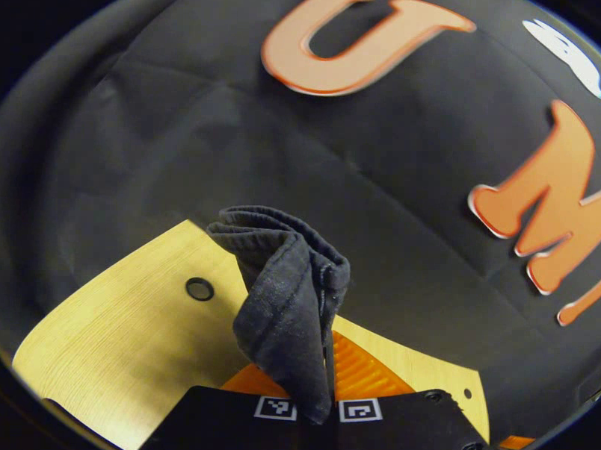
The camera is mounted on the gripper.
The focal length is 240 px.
Query: In this picture, how far from the camera is the point at <387, 68>?
Result: 25.2 cm.
Query: Is the point at <502, 242> more than 53 cm from where the picture was taken? Yes or no?
Result: No.
Query: Is it more than 50 cm from the camera to the point at <407, 74>? Yes or no?
Result: No.
Query: Range to the point at <377, 137>?
Result: 31.8 cm.
Query: Which one is deeper in the image, the point at <402, 204> or the point at <348, 239>?
Result: The point at <348, 239>.
Query: I want to know how far the point at <203, 267> is from the camera.
Result: 47.4 cm.
